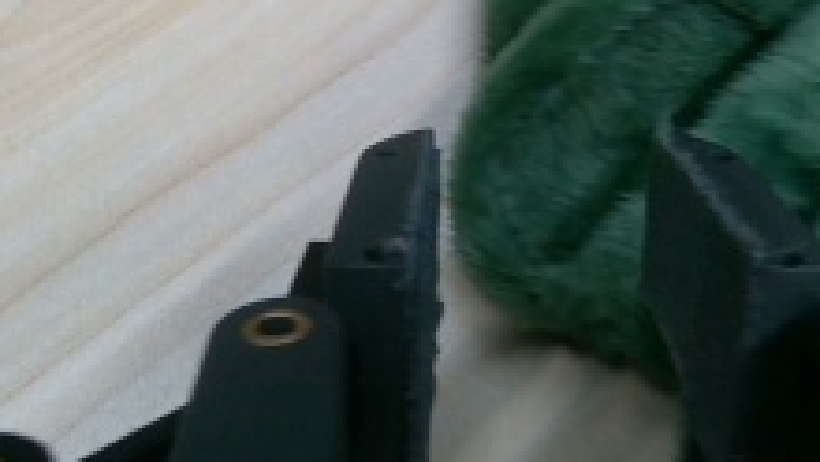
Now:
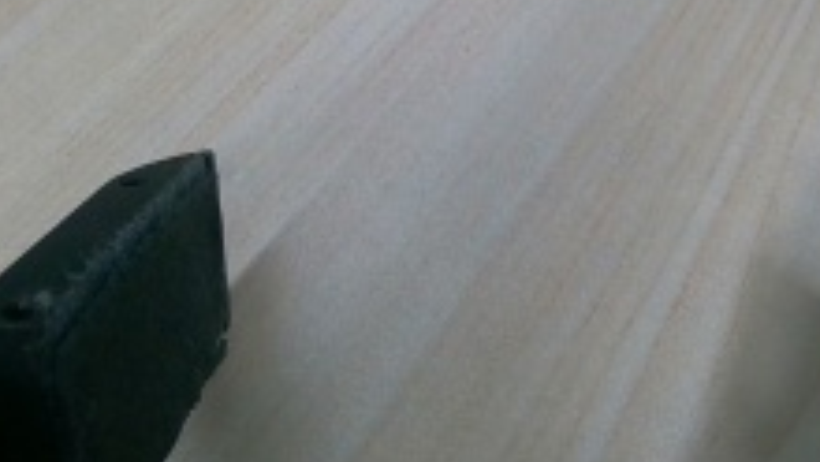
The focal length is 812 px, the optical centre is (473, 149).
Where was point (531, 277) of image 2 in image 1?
out of view
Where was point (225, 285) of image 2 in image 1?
on the gripper
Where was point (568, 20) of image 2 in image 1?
out of view
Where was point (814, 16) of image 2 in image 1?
out of view
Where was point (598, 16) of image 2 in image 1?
out of view
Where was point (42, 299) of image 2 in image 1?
on the gripper
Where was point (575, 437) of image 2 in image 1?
out of view
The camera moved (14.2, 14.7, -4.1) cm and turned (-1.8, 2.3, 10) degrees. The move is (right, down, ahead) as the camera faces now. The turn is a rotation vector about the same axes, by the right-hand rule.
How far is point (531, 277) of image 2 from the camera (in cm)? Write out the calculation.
Match in image 1: out of view, so can't triangulate
Depth by eye ≈ 10.7 cm
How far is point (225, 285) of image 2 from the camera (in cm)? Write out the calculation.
Match in image 1: it moves with the camera, so can't triangulate
Depth by eye ≈ 10.2 cm
